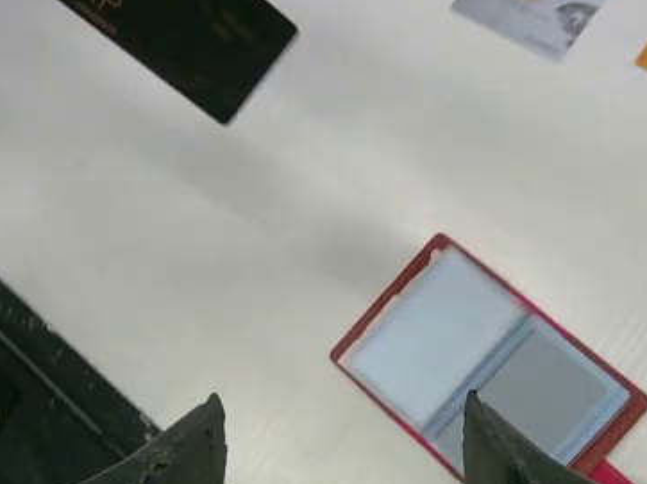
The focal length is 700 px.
[request] Does the edge-on grey card @ (535, 6) fail to be farther from the lens than the dark credit card @ (170, 2)?
[reply] no
[request] If the edge-on grey card @ (535, 6) must end up exactly halfway across the photo, which way does it travel, right or left?
[reply] left
[request] In the camera view, does sliding the dark credit card @ (170, 2) away from the edge-on grey card @ (535, 6) mean moving it right or left?
[reply] left
[request] If the gripper moved a little to the left in this view, would it get closer to the dark credit card @ (170, 2)?
[reply] yes
